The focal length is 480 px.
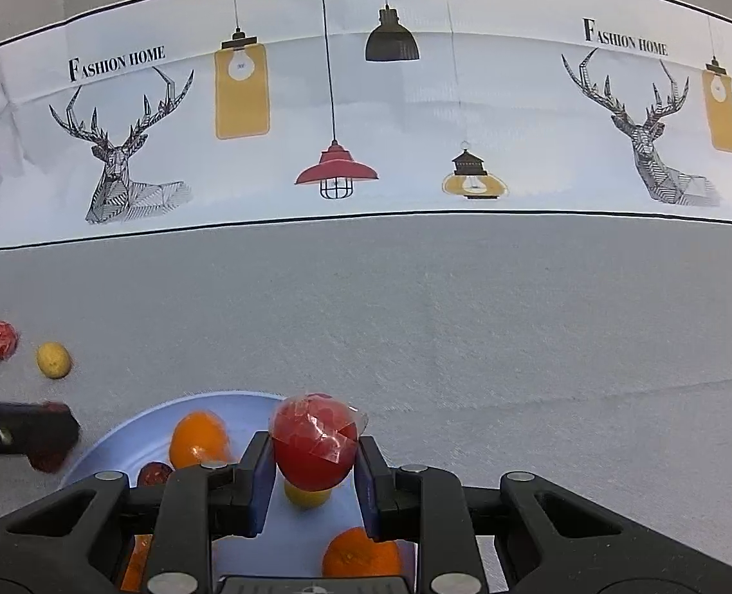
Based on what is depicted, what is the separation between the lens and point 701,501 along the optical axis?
22.1 cm

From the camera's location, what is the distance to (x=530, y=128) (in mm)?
490

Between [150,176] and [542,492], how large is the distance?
1.690ft

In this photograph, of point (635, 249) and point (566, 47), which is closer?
point (635, 249)

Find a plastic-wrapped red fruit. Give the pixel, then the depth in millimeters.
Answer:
(315, 441), 137 millimeters

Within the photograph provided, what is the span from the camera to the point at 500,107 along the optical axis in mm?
488

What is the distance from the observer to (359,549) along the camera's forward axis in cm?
19.3

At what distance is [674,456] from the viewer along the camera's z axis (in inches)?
9.72

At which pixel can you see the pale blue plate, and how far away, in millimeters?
[114,449], 242 millimeters

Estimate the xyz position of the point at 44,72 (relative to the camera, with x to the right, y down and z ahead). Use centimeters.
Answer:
(-38.9, -29.3, 45.8)

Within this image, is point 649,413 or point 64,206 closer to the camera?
point 649,413

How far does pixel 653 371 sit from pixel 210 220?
404 mm

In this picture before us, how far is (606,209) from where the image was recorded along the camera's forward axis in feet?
1.465

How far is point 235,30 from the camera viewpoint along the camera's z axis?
18.49 inches

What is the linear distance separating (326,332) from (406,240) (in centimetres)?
12.2

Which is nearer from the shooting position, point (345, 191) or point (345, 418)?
point (345, 418)

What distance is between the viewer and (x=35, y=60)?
44.8 cm

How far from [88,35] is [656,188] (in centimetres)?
68.6

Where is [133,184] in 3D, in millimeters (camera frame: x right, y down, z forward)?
(-255, -130, 484)
